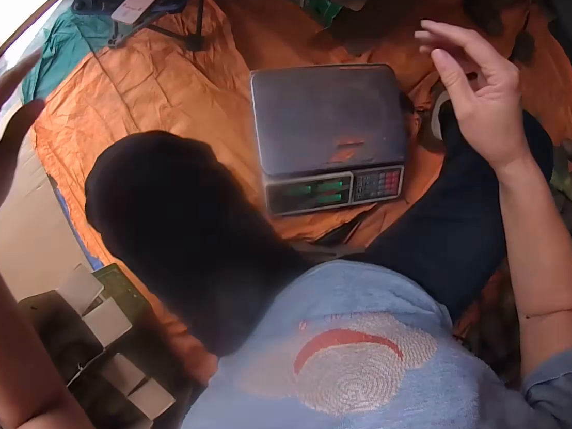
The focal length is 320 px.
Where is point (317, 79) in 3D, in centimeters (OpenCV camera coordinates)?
(6.8, -29.0, 63.8)

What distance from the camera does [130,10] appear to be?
47.4 centimetres

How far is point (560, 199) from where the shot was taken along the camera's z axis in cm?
71.7

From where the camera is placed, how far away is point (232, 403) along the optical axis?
220mm

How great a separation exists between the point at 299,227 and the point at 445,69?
54.4 cm

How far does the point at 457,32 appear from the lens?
18.6cm

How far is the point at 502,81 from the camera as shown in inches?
6.90

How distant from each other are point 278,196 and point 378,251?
0.277m

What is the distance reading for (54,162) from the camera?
2.171 ft

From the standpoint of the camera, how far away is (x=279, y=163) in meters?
0.644

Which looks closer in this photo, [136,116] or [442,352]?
[442,352]

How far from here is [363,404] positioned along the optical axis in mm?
195

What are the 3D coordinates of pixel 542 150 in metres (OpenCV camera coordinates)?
(0.357, -0.084, 0.330)

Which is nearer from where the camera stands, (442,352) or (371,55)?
(442,352)

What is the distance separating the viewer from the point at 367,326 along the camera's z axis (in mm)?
269

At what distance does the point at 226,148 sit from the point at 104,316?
45.3 centimetres

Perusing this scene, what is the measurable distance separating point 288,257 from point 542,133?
1.433ft

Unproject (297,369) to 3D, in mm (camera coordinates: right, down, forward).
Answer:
(9, 128, 241)

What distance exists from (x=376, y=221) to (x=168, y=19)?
75.5cm

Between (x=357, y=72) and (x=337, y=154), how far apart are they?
196 millimetres
